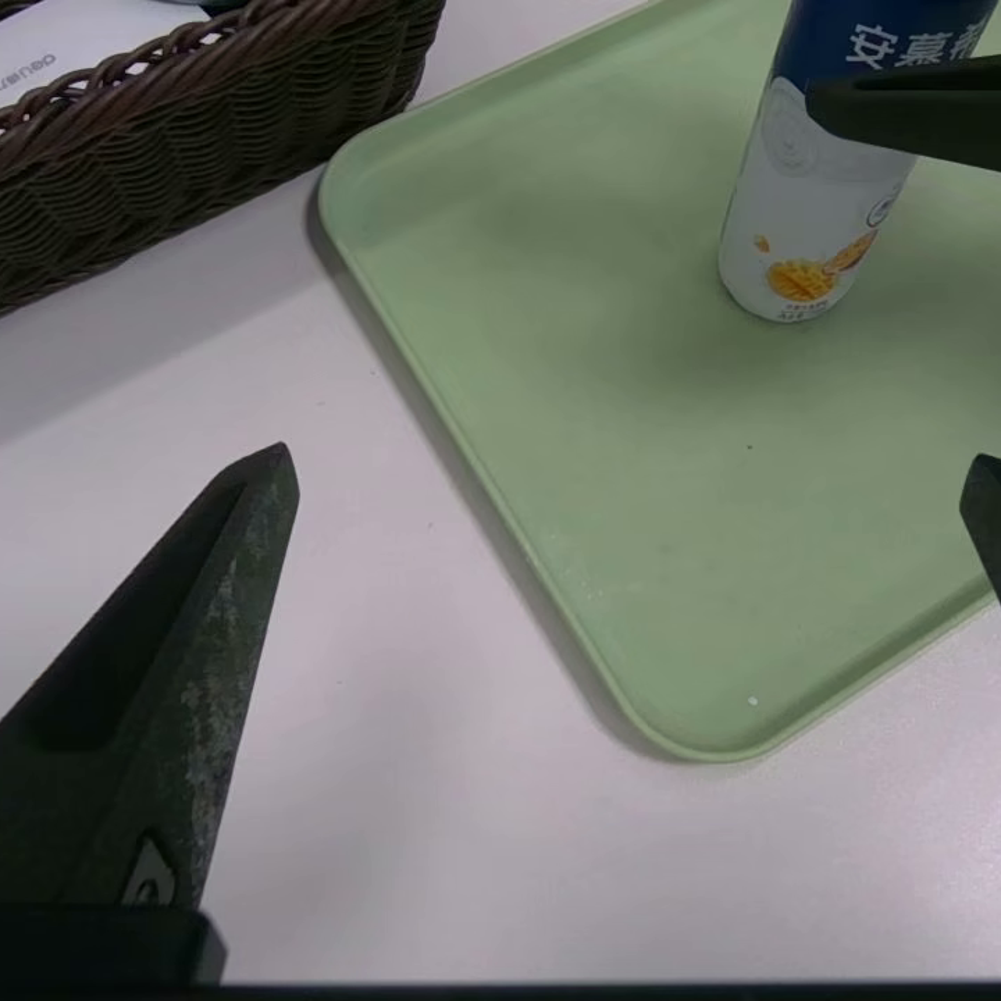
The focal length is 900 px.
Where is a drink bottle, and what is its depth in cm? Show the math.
Location: (830, 168)
Edges: (761, 100), (908, 175)
Size in the image = √((908 - 761)² + (175 - 100)²) = 165 px
Real size ≈ 4.7 cm
Depth = focal length · real size / size in the image = 900 · 4.7 / 165 = 25.6 cm
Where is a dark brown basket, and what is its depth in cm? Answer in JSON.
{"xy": [17, 182], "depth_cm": 25.8}
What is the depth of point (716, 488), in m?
0.310
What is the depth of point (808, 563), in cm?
30.1
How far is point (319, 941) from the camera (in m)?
0.263
